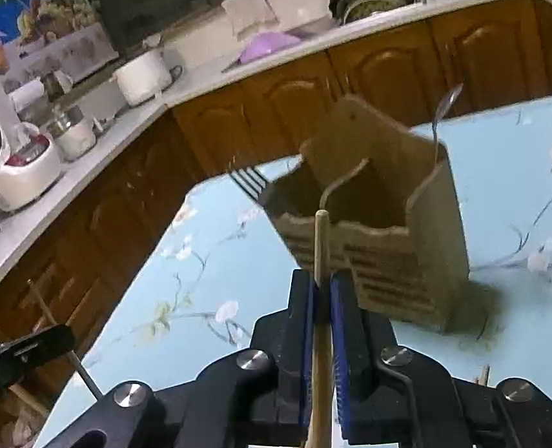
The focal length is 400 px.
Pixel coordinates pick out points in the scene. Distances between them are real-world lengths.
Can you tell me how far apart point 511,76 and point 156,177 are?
132.3 cm

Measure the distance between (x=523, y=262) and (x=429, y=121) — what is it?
3.555 ft

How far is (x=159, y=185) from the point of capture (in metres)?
1.481

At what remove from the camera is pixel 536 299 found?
10.87 inches

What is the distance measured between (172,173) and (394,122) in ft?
4.512

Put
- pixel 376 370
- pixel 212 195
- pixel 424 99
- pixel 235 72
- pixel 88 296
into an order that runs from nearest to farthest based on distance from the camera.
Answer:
1. pixel 376 370
2. pixel 212 195
3. pixel 88 296
4. pixel 424 99
5. pixel 235 72

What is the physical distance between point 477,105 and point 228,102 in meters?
0.910

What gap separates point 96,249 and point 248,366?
1.246 metres

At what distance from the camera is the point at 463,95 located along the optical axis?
117.3cm

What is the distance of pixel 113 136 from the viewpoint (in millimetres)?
1446

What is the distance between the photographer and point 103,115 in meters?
1.778

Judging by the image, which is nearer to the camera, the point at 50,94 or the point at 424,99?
the point at 424,99

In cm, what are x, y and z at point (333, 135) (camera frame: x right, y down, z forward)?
(4.7, -7.3, 32.3)

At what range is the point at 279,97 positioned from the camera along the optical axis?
1.388 metres

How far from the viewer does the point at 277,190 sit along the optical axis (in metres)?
0.343

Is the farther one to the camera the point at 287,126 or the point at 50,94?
the point at 50,94

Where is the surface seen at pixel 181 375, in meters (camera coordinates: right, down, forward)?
(-0.104, 0.164, 0.401)

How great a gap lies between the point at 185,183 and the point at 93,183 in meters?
0.462

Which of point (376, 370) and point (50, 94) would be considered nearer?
point (376, 370)

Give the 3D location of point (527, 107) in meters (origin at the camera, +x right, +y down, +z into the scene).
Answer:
(0.362, -0.162, 0.474)

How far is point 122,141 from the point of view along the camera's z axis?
132.7cm

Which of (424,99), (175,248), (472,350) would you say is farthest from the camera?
(424,99)

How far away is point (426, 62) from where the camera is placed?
114.4 centimetres
